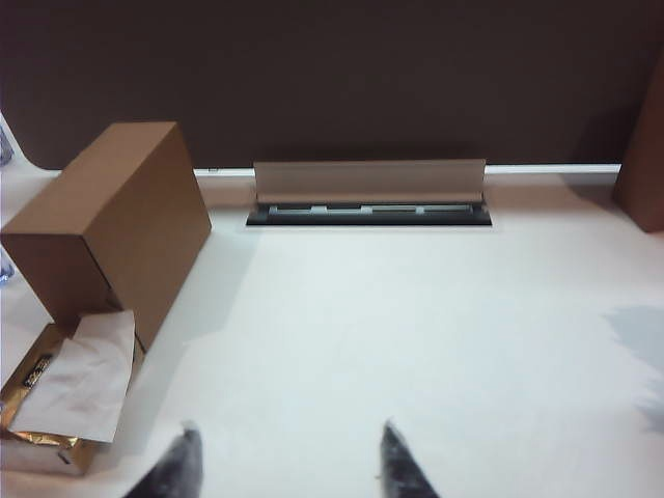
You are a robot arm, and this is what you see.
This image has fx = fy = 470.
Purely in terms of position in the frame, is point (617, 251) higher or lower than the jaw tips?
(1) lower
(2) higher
(2) higher

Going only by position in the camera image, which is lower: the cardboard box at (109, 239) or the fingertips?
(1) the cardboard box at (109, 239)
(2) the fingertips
(2) the fingertips

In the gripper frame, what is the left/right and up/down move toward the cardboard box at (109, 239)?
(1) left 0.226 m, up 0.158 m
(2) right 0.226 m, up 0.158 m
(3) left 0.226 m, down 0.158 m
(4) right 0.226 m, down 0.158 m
(3) left 0.226 m, down 0.158 m

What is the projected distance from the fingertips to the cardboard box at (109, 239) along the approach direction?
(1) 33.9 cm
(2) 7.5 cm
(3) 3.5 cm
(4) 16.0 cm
(1) 33.9 cm

